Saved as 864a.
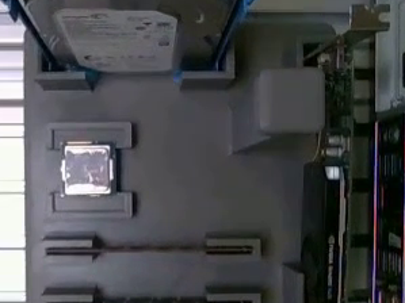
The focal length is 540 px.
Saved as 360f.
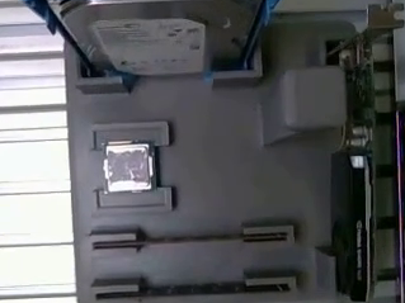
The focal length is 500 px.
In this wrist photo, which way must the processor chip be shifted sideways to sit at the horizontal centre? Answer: right
